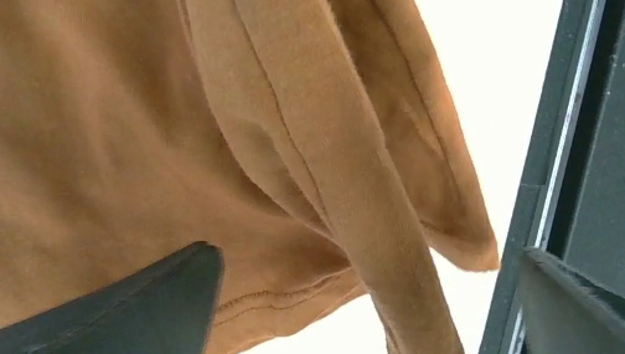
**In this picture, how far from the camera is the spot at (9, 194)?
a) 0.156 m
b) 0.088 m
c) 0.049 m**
a) 0.156 m

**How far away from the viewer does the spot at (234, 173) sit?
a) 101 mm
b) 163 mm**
b) 163 mm

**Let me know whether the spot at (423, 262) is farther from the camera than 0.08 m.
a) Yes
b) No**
a) Yes

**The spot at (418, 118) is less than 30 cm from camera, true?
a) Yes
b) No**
a) Yes

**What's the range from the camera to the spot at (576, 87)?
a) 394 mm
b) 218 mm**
b) 218 mm

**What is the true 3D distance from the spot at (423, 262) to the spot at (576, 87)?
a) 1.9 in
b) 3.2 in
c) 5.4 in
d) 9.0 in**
c) 5.4 in

